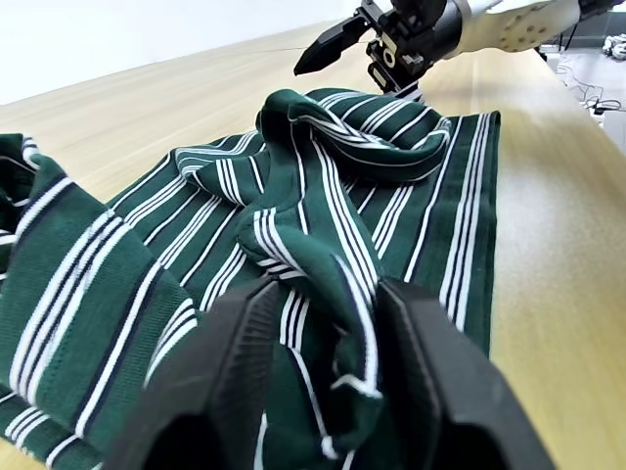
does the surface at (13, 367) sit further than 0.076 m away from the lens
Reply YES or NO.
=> YES
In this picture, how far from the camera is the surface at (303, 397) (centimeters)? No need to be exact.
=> 9 cm
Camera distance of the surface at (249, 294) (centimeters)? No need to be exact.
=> 8 cm
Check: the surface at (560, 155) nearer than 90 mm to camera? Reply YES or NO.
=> NO
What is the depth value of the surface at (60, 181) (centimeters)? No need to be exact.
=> 10 cm
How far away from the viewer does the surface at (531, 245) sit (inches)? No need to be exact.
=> 5 in
